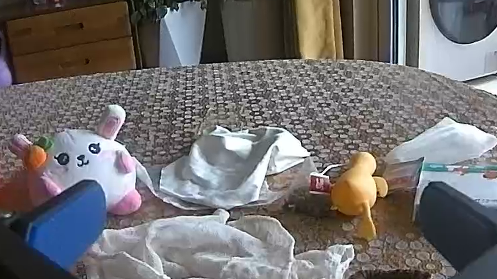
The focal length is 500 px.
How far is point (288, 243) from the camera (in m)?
0.387
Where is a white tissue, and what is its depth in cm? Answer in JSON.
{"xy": [441, 139], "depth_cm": 51.3}
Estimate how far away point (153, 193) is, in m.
0.500
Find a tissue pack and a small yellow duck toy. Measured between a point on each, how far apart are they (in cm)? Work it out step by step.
Tissue pack: at (475, 182), depth ~ 43.2 cm
Small yellow duck toy: at (358, 185), depth ~ 43.6 cm
Offset across the image ~ 11.5 cm
Depth offset = 43.6 - 43.2 = 0.4 cm
Total distance = sqrt(offset across the image**2 + depth offset**2) = sqrt(11.5**2 + 0.4**2) = 11.5 cm
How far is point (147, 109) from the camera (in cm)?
73.9
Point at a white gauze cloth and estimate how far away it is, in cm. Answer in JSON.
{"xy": [216, 265], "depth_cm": 35.8}
